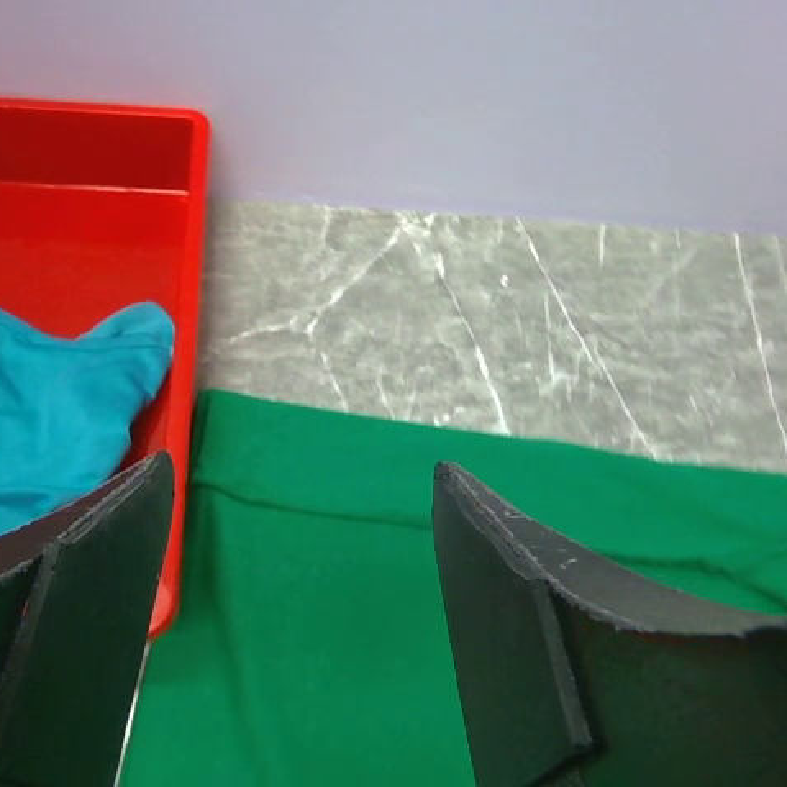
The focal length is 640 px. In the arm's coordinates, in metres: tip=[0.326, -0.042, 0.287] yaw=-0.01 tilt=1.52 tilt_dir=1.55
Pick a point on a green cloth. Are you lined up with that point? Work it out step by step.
Green cloth: at (302, 671)
Where the gripper would land if it went straight down: (258, 704)
Error right in the image ≈ 0.025 m
Error up in the image ≈ 0.019 m
Image right, in the arm's axes = (cos(yaw), sin(yaw)) = (cos(-0.01), sin(-0.01)) = (1.000, -0.010)
Image up, in the arm's axes = (-sin(yaw), cos(yaw)) = (0.010, 1.000)
Move = error right × image right + error up × image up = 0.025 × (1.000, -0.010) + 0.019 × (0.010, 1.000) = (0.025, 0.019) m
New position = tip + move = (0.326, -0.042) + (0.025, 0.019) = (0.351, -0.023) m
Distance to move = √(0.025² + 0.019²) = 0.031 m
Lined up (within 0.02 m)? 0.031 ≥ 0.02, so no
